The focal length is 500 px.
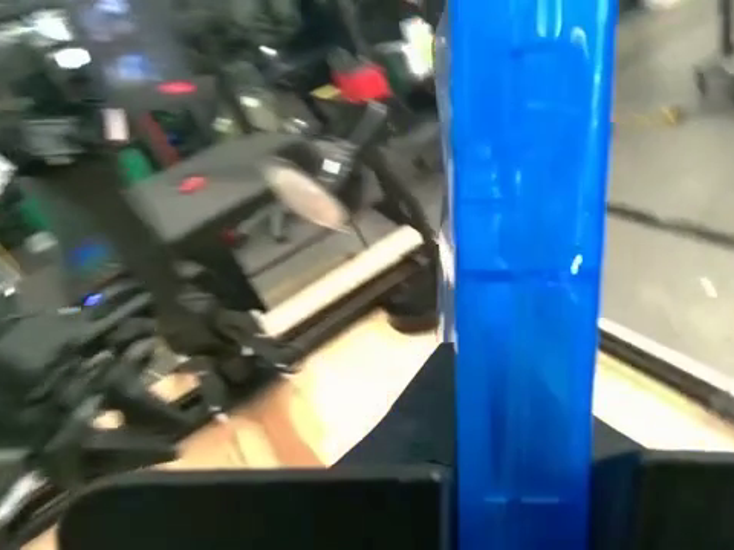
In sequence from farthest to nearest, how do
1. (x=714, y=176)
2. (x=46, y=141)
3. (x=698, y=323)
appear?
(x=714, y=176), (x=698, y=323), (x=46, y=141)

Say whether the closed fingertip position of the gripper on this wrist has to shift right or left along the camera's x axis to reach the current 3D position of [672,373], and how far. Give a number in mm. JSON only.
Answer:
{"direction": "right", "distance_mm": 301}

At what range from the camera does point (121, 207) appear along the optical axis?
60.3 centimetres

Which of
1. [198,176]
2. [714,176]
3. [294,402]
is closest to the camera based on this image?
[294,402]

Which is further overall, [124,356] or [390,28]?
[390,28]

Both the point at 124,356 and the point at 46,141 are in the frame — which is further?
the point at 46,141

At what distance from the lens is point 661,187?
2.515 metres

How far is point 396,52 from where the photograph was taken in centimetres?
234.7

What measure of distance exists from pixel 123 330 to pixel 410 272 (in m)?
0.489

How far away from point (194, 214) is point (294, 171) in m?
0.623

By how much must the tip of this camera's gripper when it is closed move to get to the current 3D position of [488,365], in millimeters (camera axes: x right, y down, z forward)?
(-7, -8, -47)

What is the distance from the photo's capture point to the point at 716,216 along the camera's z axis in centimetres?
215.5

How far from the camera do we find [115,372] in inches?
16.22

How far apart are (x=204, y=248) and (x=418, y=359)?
608 millimetres

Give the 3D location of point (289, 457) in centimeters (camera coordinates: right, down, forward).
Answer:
(-9.5, 22.8, 62.6)

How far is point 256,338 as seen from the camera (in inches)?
31.06

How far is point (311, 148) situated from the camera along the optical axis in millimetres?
564

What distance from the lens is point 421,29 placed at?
7.646 ft

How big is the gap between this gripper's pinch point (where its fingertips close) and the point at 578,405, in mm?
50

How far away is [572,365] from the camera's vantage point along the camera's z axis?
0.189 ft

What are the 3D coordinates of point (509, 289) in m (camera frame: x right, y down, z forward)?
(0.017, 0.002, 0.059)

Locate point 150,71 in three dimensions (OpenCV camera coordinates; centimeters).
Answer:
(-47.1, -44.9, 113.3)

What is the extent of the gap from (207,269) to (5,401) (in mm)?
766

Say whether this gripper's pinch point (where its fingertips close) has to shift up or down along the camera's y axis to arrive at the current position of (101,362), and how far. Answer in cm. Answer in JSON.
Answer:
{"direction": "down", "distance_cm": 5.1}

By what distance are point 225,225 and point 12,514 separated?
795 millimetres

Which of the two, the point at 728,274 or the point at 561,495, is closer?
the point at 561,495

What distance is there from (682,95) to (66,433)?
3712mm
